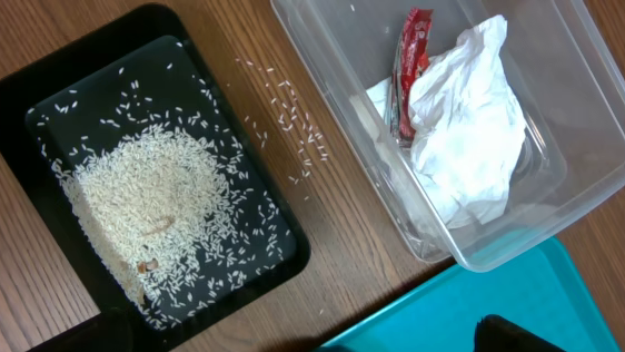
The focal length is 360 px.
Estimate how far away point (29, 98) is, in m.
0.329
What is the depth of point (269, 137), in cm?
35.7
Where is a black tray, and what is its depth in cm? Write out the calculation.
Location: (65, 71)
Edges: (66, 46), (226, 316)
Size in pixels = √((226 − 66)² + (316 − 46)²) = 314 px
Actual size ≈ 28.8 cm
Depth = focal length × actual size ÷ size in pixels = 360 × 28.8 ÷ 314 = 33.0 cm
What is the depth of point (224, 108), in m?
0.351
